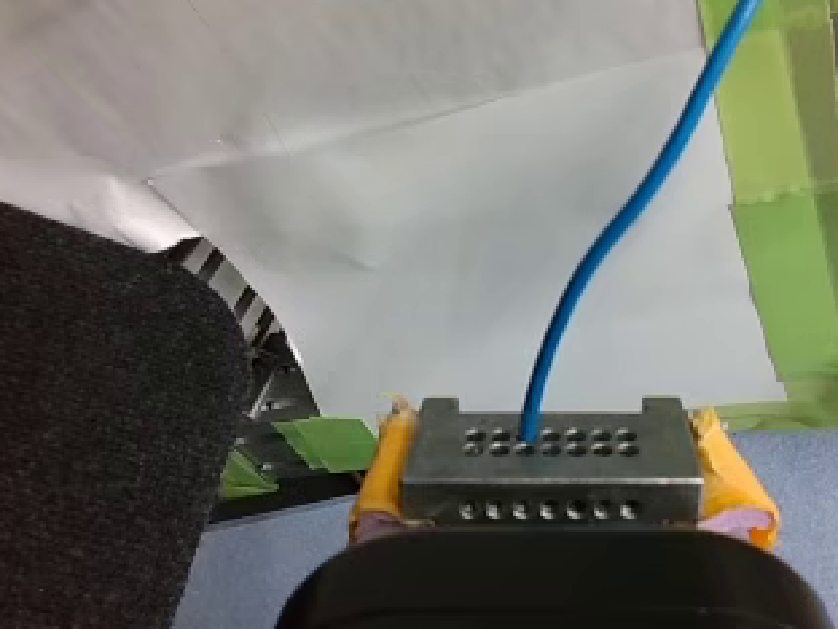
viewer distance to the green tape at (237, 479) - 0.537m.
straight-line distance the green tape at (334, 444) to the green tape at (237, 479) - 0.084m.
